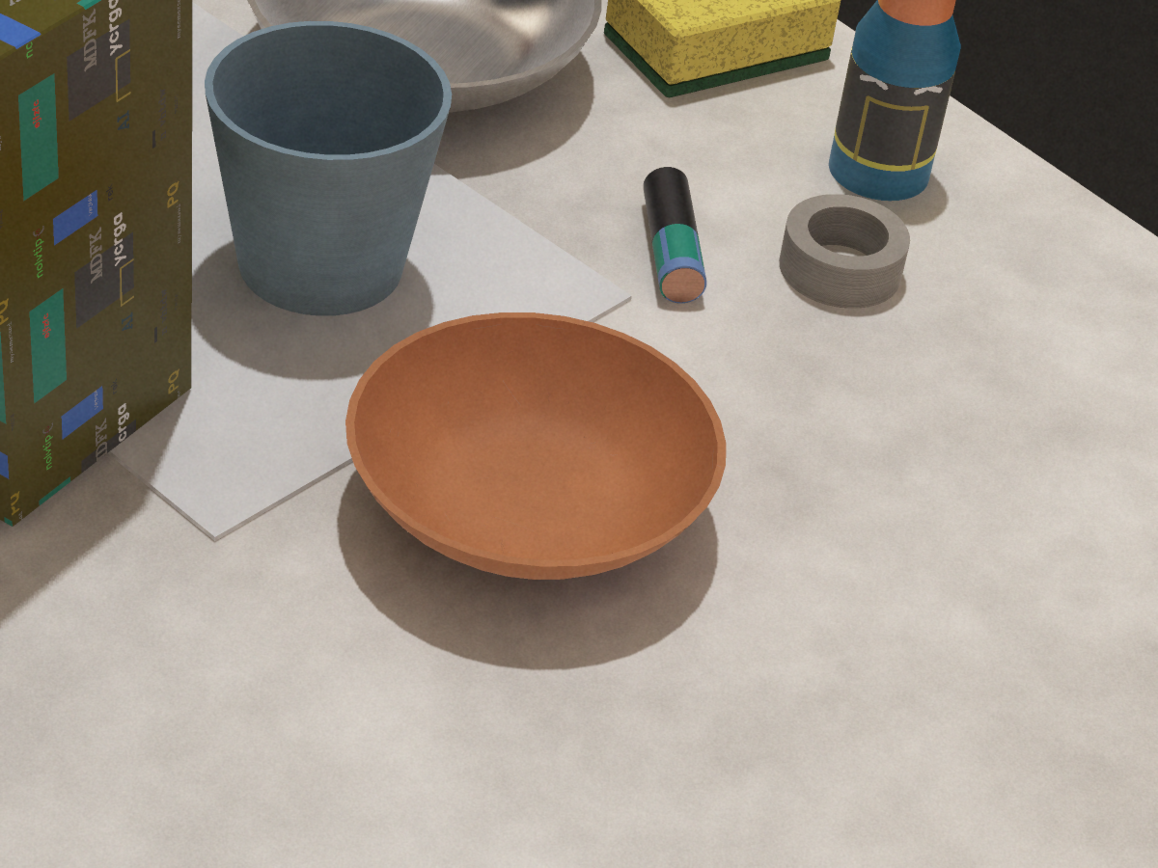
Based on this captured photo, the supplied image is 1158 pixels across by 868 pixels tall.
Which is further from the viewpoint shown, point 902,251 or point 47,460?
point 902,251

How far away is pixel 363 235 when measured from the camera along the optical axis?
0.911 metres

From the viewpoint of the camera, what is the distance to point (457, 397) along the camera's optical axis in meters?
0.894

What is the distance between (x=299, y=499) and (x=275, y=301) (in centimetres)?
10.3

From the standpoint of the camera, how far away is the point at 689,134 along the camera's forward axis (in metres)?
1.057

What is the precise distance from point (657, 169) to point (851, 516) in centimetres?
18.9

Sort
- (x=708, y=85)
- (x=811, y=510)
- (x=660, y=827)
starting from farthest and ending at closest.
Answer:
(x=708, y=85) > (x=811, y=510) > (x=660, y=827)

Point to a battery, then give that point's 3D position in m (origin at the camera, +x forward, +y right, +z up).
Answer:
(674,235), at (0.973, 0.037, 0.076)

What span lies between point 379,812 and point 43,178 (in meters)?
0.218

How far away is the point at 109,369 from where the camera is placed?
33.38 inches

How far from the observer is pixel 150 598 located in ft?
2.706

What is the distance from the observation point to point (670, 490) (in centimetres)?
86.7

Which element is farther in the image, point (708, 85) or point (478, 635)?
point (708, 85)

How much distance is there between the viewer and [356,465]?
0.832 m

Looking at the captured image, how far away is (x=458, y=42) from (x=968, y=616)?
0.369 meters

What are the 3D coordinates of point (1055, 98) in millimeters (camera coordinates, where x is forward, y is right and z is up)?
(2510, 473, 333)

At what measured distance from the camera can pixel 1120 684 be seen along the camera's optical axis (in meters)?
0.841

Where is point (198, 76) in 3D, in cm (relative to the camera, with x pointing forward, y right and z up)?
(104.8, -15.8, 14.8)
